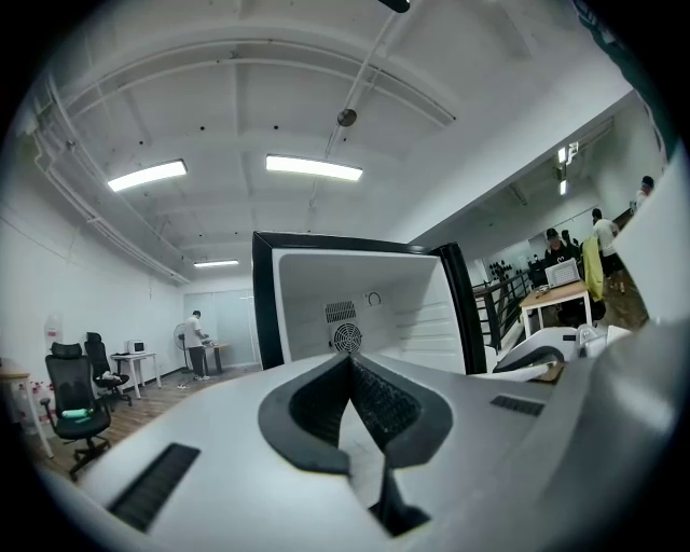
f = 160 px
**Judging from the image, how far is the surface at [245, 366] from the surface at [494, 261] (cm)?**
About 839 centimetres, straight-line.

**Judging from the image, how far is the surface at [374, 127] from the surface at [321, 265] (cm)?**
About 282 centimetres, straight-line.

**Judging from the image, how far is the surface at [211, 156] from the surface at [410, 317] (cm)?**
About 323 centimetres, straight-line.

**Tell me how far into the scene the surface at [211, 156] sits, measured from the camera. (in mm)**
Estimated at 1731 millimetres.

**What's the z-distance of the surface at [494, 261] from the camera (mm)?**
I'd say 4491 millimetres.

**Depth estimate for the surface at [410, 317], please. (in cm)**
44 centimetres from the camera.

